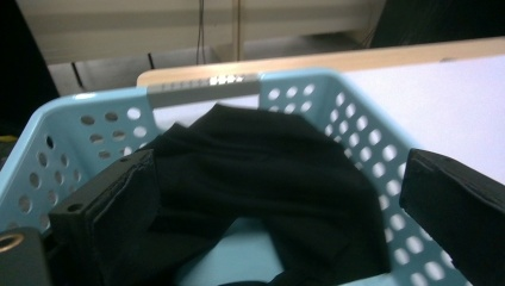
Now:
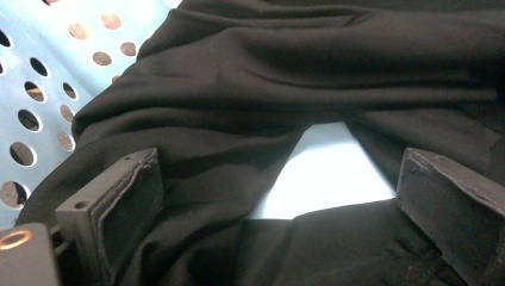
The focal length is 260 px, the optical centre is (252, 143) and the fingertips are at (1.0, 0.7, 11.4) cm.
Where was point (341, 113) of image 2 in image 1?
[257, 212]
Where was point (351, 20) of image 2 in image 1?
[267, 158]
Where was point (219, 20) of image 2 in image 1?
[188, 147]
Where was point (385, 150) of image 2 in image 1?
[283, 243]
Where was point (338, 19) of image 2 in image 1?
[259, 156]
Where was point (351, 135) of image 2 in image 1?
[265, 227]
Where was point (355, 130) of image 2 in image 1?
[268, 224]
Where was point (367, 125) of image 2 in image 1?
[273, 224]
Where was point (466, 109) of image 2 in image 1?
[330, 221]
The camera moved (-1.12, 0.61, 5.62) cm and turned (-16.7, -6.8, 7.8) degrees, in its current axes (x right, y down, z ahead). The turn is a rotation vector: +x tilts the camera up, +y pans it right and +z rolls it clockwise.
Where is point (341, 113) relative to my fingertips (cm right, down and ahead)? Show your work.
In image 1: (257, 212)
Lens distortion: small
Corrected for the turn = (257, 212) rotated by (16.7, 6.8, -7.8) degrees = (292, 132)
Shift in x = 292 − 341 = -49 px
Pixels from centre = 292 − 252 = 40 px
Depth = (focal length × move right − pixels from centre × move ahead) ÷ shift = (260 × (-1.12) − 40 × 5.62) ÷ (-49) = (-291.2 − 224.8) ÷ (-49) = -516 ÷ (-49) = 10.5 cm
Right of the camera = (x − centre x) × depth ÷ focal length = (341 − 252) × 10.5 ÷ 260 = 3.6 cm
Down from the camera = (y − centre y) × depth ÷ focal length = (113 − 143) × 10.5 ÷ 260 = -1.2 cm
Offset = (right, down, depth) − fingertips = (3.6, -1.2, 10.5) − (1.0, 0.7, 11.4) = (2.6, -1.9, -0.9) cm
Between the fingers? no
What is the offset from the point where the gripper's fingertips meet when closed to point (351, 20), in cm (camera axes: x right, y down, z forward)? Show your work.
In image 1: (267, 158)
Lens distortion: small
Corrected for the turn = (267, 158) rotated by (16.7, 6.8, -7.8) degrees = (296, 76)
Shift in y = 76 − 20 = 56 px
Pixels from centre = 76 − 143 = -67 px
Depth = (focal length × move down − pixels from centre × move ahead) ÷ shift = (260 × 0.61 − (-67) × 5.62) ÷ 56 = (158.6 − (-376.54)) ÷ 56 = 535.14 ÷ 56 = 9.6 cm
Right of the camera = (x − centre x) × depth ÷ focal length = (351 − 252) × 9.6 ÷ 260 = 3.7 cm
Down from the camera = (y − centre y) × depth ÷ focal length = (20 − 143) × 9.6 ÷ 260 = -4.5 cm
Offset = (right, down, depth) − fingertips = (3.7, -4.5, 9.6) − (1.0, 0.7, 11.4) = (2.7, -5.2, -1.8) cm
Between the fingers? no
